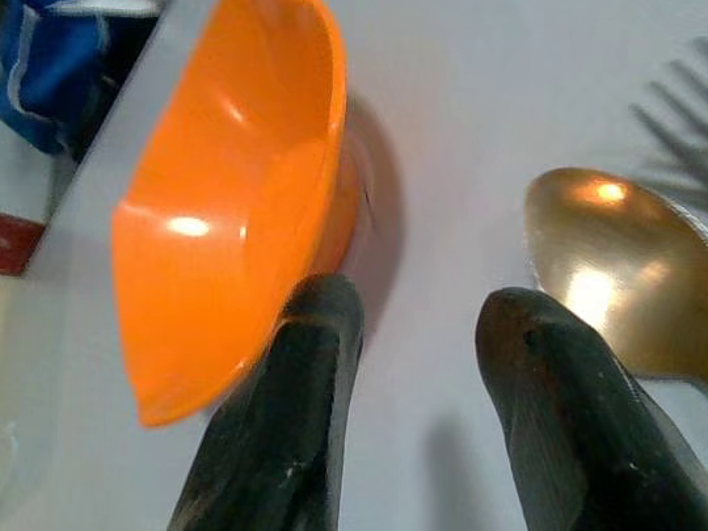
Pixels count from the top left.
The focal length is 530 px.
is the surface at x=688, y=113 behind the surface at x=411, y=4 depth-wise
Format: JSON
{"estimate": false}
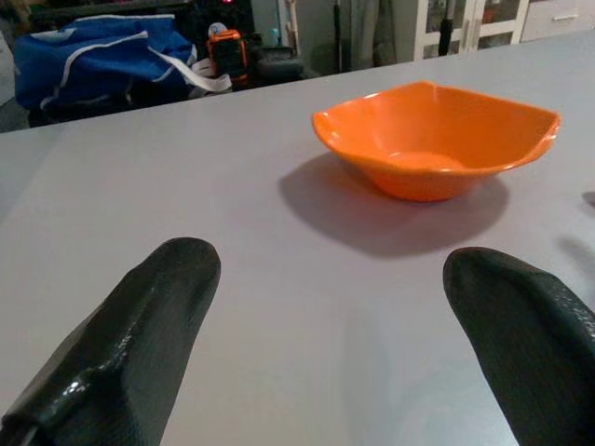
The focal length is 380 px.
is the surface at x=361, y=394 behind the surface at x=161, y=356 depth-wise
Format: JSON
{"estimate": true}
